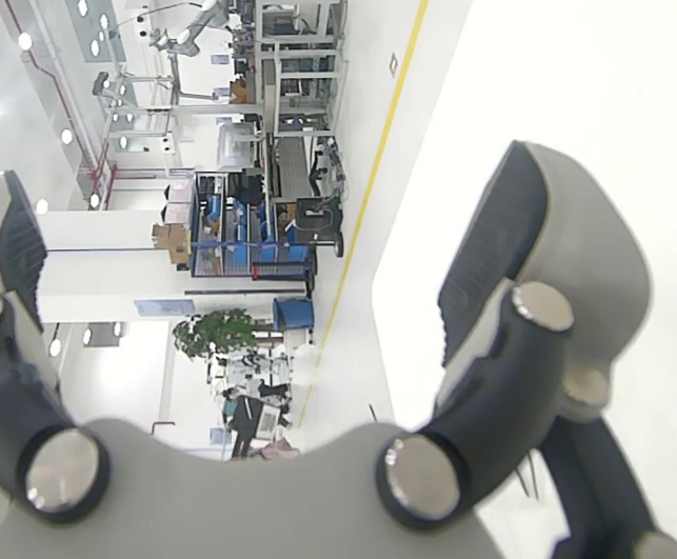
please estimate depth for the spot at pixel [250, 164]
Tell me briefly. Approximately 480 centimetres.
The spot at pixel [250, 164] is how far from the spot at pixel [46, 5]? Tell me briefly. Roughly 397 centimetres in a straight line.
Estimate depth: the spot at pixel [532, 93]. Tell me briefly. Depth: 43 centimetres.
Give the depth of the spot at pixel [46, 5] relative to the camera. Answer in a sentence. The spot at pixel [46, 5] sits about 515 centimetres away.
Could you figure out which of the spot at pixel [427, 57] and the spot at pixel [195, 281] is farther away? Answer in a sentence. The spot at pixel [195, 281] sits farther back.
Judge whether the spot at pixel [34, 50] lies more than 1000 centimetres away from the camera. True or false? false
